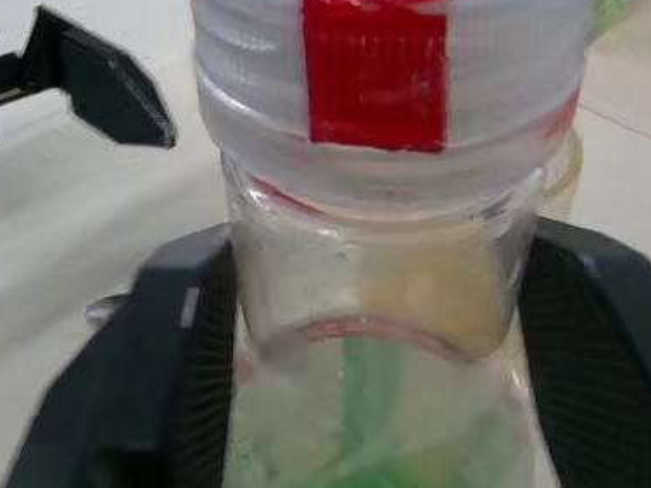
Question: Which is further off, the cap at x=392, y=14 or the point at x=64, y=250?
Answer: The point at x=64, y=250, I'd say.

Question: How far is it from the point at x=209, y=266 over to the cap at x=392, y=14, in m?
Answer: About 0.037 m, straight-line.

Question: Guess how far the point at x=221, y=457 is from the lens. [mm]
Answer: About 79 mm from the camera.

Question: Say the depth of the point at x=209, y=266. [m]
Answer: Its depth is about 0.078 m.

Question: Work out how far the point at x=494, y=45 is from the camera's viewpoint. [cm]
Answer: 5.6 cm.

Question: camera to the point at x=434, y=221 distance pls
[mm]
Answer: Around 68 mm.

